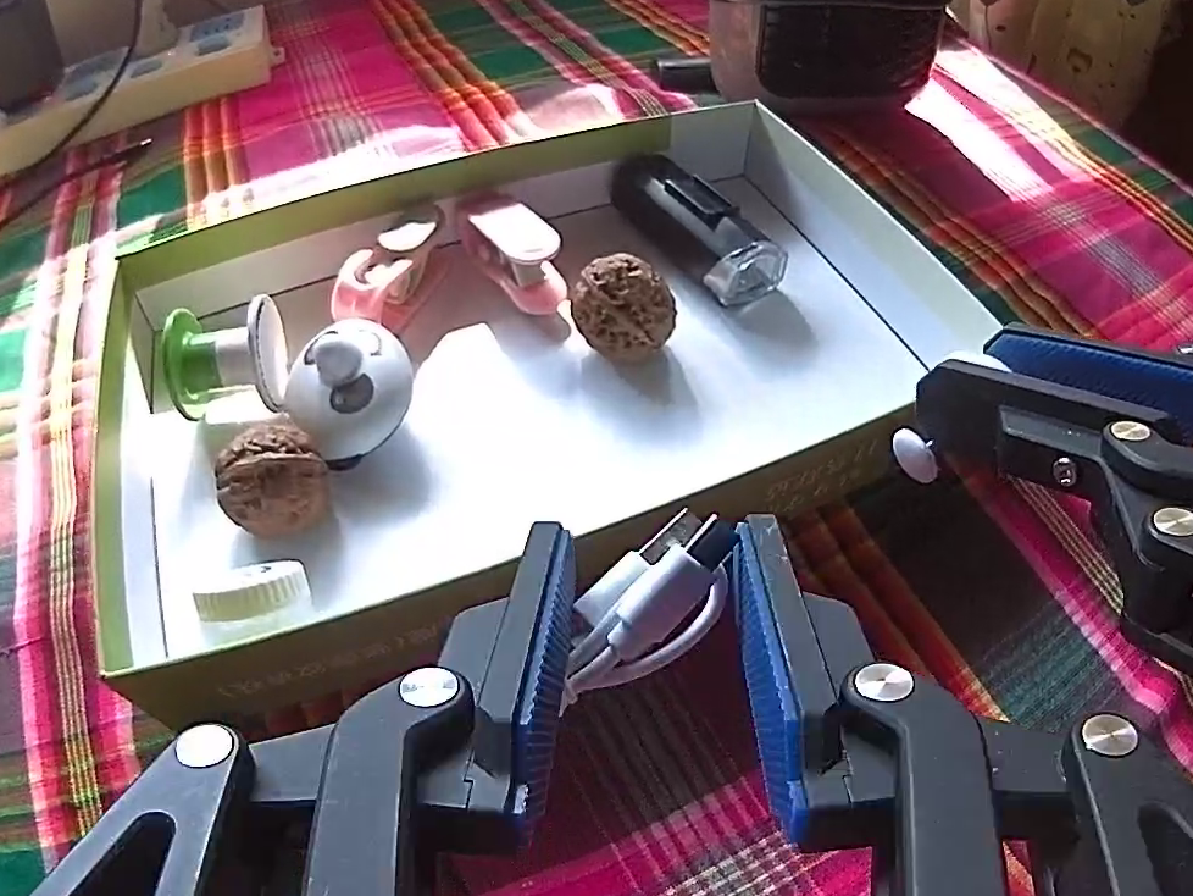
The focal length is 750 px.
Where in the image can you see a white round toy? If something is missing from the image, reply "missing". -> x=351, y=385
Give the pixel coordinates of a black cylinder. If something is missing from the image, reply "missing". -> x=695, y=227
Can you tell how far the green spool is from the camera? Write numbers in words. If something is missing from the image, reply "missing". -> Seven inches.
Give the pixel coordinates of the shallow box. If something is missing from the image, reply "missing". -> x=909, y=302
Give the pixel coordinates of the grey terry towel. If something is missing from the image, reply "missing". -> missing
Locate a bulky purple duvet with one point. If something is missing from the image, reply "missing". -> missing
